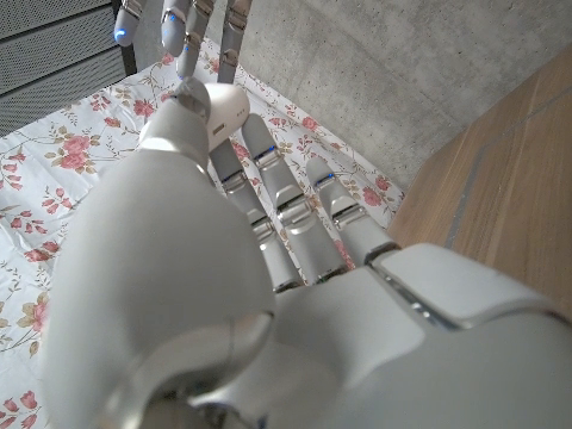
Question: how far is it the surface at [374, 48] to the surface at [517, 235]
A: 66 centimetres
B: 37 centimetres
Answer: A

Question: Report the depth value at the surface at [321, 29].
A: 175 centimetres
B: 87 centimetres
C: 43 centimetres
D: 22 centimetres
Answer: B

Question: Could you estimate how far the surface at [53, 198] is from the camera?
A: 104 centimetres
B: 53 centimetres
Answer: B

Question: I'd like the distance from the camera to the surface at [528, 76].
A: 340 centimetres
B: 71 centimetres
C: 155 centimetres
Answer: B

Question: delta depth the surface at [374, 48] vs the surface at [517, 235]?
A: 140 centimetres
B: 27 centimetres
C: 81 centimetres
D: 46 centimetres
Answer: D

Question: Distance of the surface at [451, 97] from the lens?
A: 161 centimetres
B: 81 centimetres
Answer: B

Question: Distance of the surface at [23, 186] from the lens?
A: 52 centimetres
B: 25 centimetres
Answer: A

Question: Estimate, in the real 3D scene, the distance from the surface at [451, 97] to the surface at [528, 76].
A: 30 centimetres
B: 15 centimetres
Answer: B

